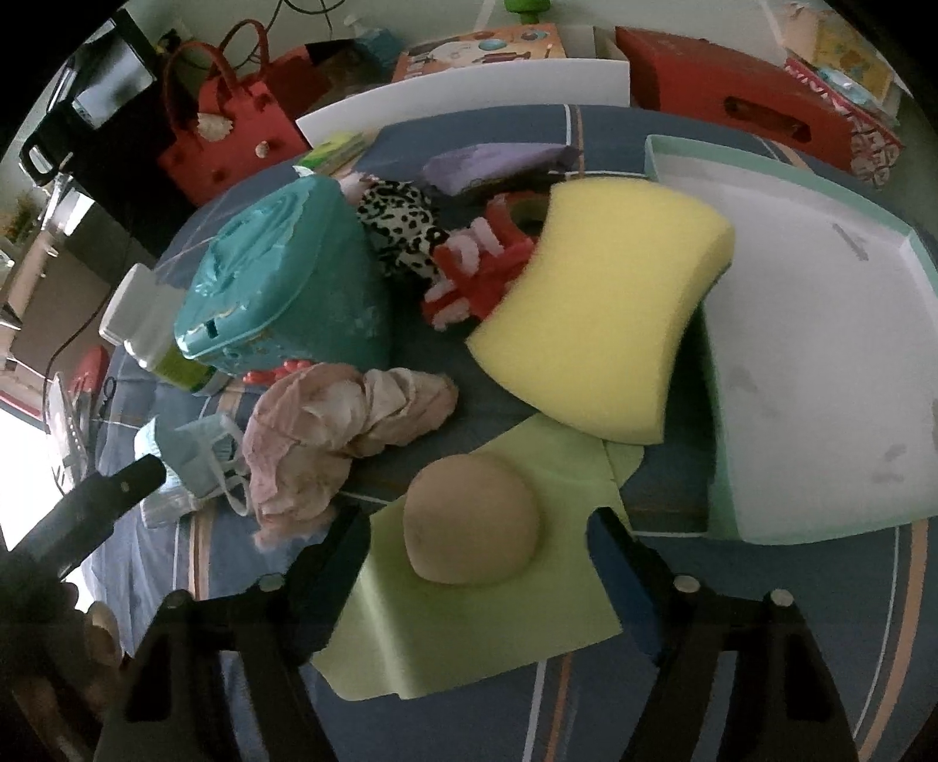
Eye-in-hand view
Query: Estimate the offset from the camera to the yellow sponge in mm, expressed along x right, y up, z forward.
Result: (44, 36, 106)
Query: Compute the position of the tan round puff relative to the camera in mm. Axis convention: x right, y up, z forward.
Result: (0, -36, 120)
